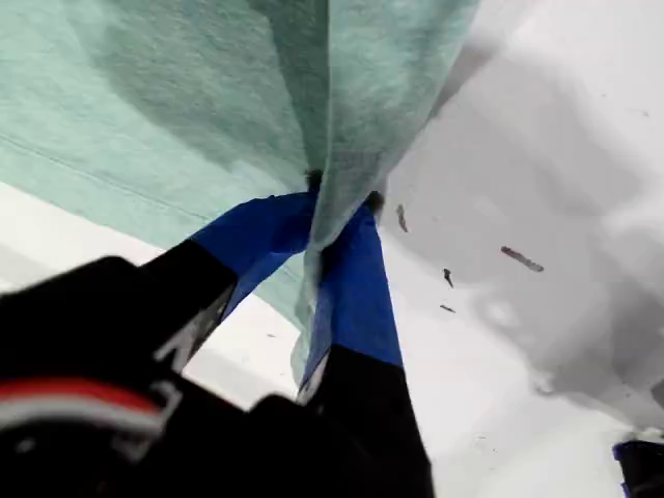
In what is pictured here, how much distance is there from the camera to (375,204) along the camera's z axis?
167 millimetres

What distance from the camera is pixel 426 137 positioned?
0.486 ft

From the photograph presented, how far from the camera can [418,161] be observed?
153 mm

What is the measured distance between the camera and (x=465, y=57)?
0.434ft

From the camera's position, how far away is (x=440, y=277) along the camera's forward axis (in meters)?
0.181

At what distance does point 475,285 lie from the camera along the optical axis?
0.589 feet
